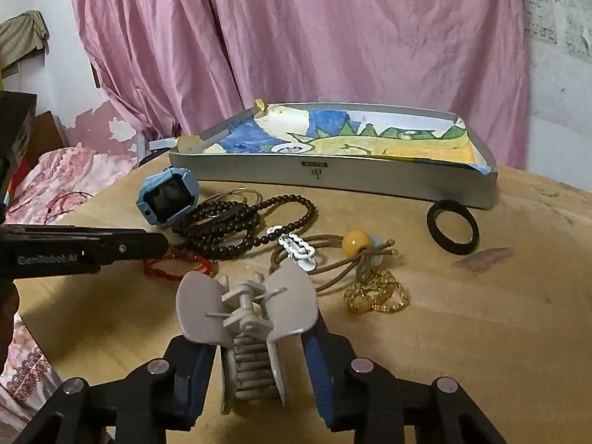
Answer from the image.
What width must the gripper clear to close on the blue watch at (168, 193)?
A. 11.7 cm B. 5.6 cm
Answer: B
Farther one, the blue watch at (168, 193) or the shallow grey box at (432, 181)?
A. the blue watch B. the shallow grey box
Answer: A
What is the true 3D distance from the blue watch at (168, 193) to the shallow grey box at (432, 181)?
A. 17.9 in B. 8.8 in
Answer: B
